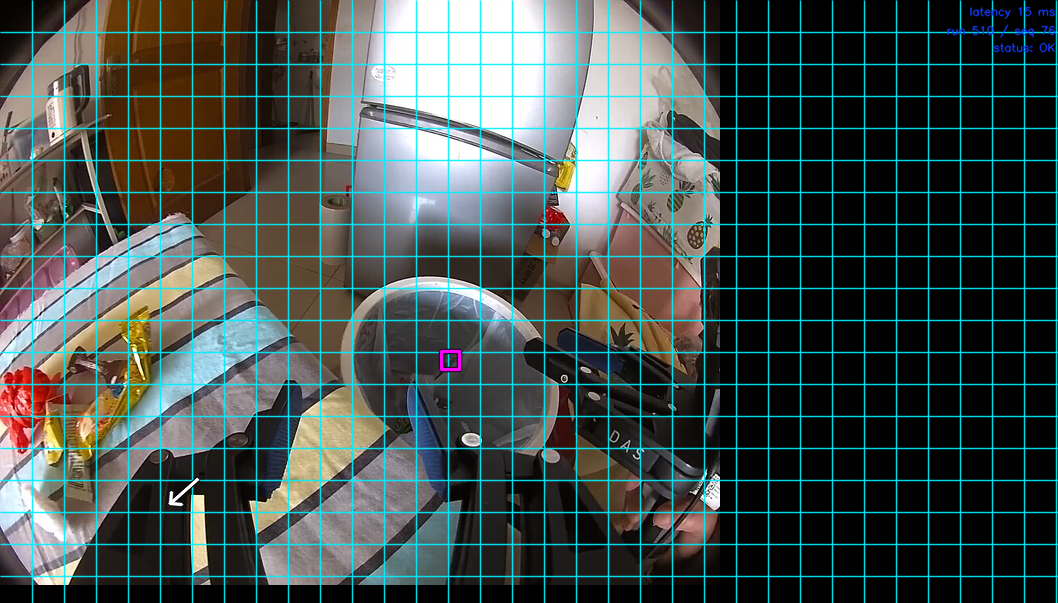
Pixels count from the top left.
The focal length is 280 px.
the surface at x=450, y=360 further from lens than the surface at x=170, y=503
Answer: yes
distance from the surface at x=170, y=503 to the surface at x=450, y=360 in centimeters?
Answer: 40.3
